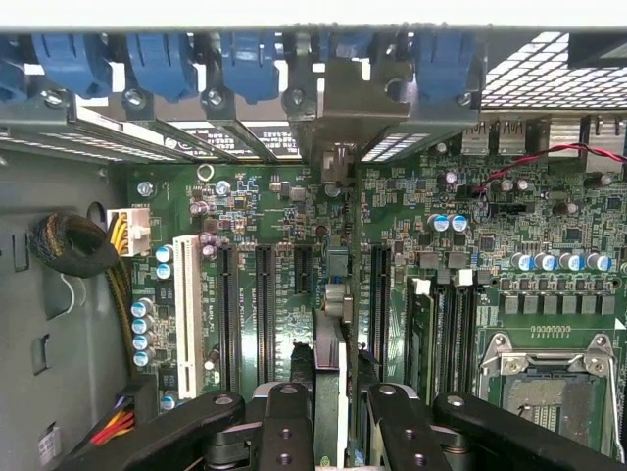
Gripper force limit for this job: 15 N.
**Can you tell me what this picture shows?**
It shows the inside of a computer case with a green circuit board, expansion slots and blue plastic clips, with a black gripper reaching in from the bottom edge.

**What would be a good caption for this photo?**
A robotic gripper reaches into an open computer case.

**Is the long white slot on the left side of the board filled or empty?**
The long white slot is empty.

**Tell me the distance between the motherboard at (x=274, y=195) and the empty cpu socket at (x=549, y=383). Answer in centimeters. Number only.**
18.3

**Give me the depth of the motherboard at (x=274, y=195). Answer in centimeters. Number only.**
20.5

**In this image, is the blue clips at (x=157, y=60) over 20 centimetres away from the camera?**
No

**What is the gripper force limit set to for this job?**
It is set to 15 N.

